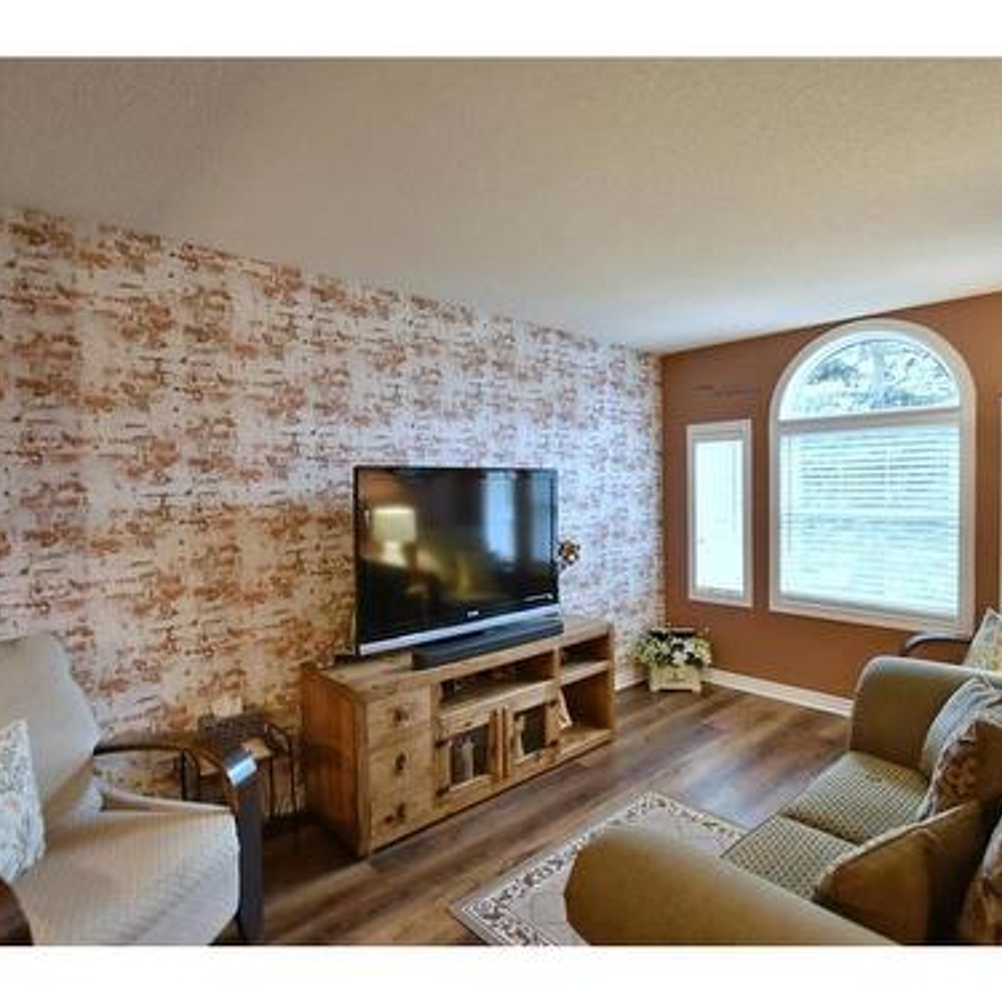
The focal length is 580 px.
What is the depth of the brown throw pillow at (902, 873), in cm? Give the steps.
Opposite edges: (821, 878), (972, 878)
Real size ≈ 25.6 cm
Apparent size = 972 − 821 = 151 px
Depth = focal length × real size / apparent size = 580 × 25.6 / 151 = 98.3 cm
